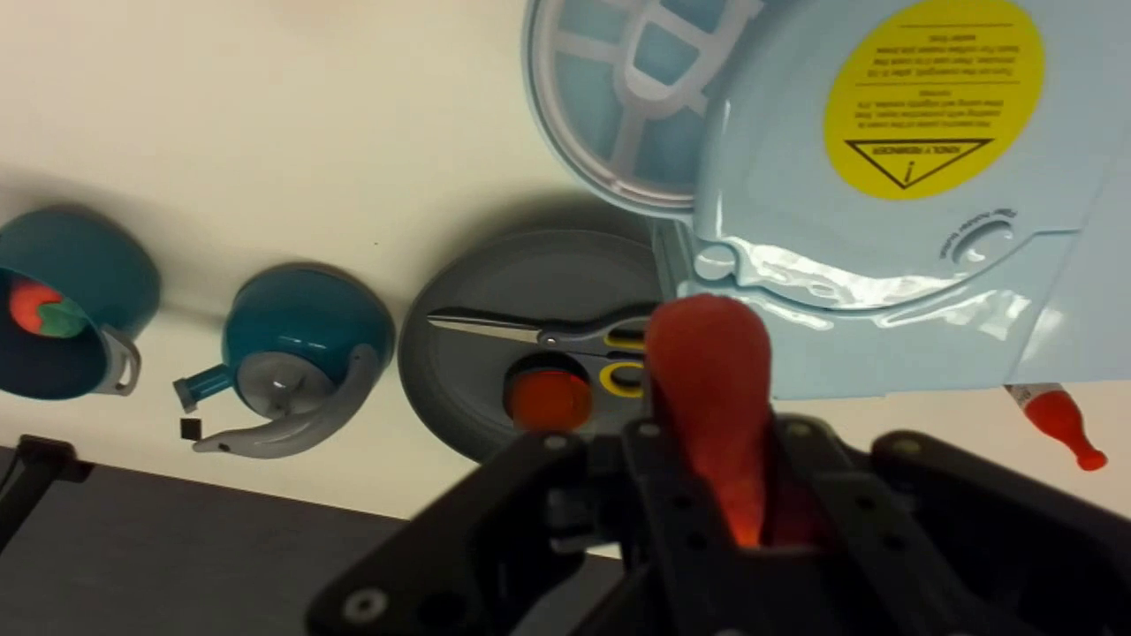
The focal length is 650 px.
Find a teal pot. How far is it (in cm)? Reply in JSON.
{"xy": [96, 255], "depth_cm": 45.0}
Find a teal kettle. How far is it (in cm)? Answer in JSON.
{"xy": [305, 309], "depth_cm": 46.6}
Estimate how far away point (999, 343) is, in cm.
26.5
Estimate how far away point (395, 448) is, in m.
0.61
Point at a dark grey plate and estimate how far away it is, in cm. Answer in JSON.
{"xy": [459, 291], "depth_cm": 48.5}
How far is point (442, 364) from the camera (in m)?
0.53
